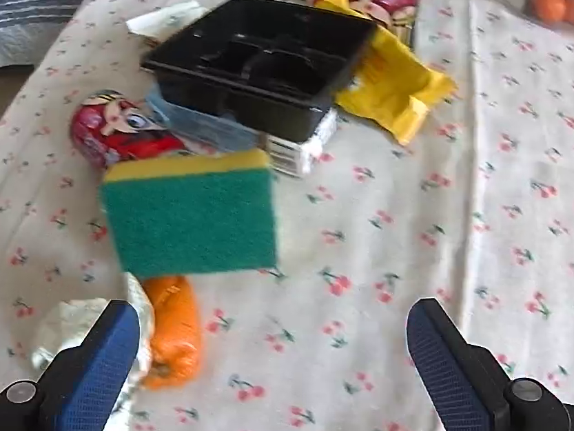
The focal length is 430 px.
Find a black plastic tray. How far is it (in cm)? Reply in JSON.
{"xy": [265, 68], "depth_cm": 24.9}
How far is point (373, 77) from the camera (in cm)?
28.3
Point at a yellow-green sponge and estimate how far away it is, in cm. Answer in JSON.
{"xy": [196, 213], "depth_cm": 20.8}
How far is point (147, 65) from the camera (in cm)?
23.0
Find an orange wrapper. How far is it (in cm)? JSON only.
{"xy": [172, 330], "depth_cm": 20.5}
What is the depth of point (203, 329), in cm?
22.5
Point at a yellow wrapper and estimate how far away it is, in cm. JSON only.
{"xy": [396, 82], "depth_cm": 27.3}
